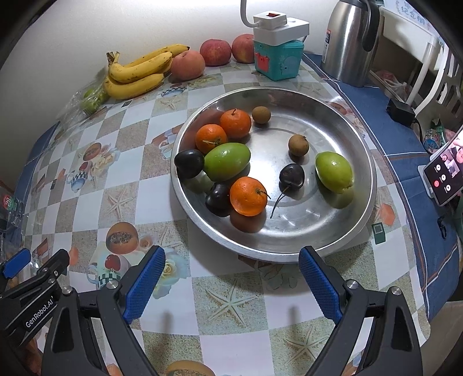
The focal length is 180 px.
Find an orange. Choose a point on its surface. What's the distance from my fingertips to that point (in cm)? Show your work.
Where the fingertips would meet: at (231, 247), depth ≈ 12.9 cm
Orange: at (248, 193), depth ≈ 15.7 cm
Forward = object depth - fingertip depth = 15.7 - 12.9 = 2.8 cm
Right of the fingertips ≈ 1.5 cm
Down from the fingertips ≈ -4.1 cm
Total distance = sqrt(forward^2 + right^2 + down^2) = sqrt(2.8^2 + 1.5^2 + (-4.1)^2) = 5.2 cm
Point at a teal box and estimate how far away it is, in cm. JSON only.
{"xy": [277, 62], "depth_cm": 24.2}
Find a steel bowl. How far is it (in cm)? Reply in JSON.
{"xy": [315, 217], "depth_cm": 17.4}
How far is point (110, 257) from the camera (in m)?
0.17
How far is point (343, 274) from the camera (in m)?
0.14
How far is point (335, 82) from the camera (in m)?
0.28
